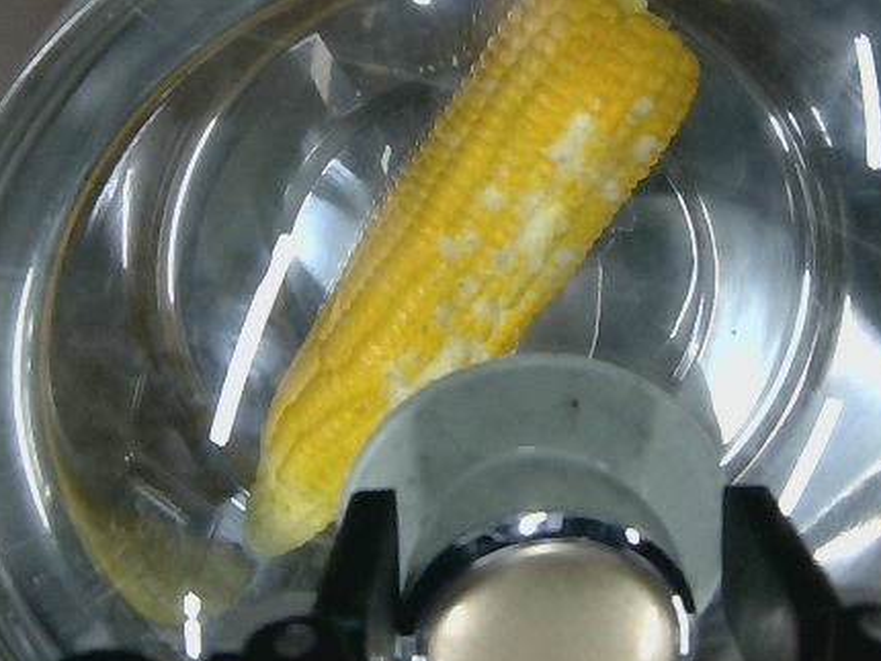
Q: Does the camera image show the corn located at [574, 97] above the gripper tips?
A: yes
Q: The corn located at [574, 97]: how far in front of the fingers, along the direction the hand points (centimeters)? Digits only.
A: 6.6
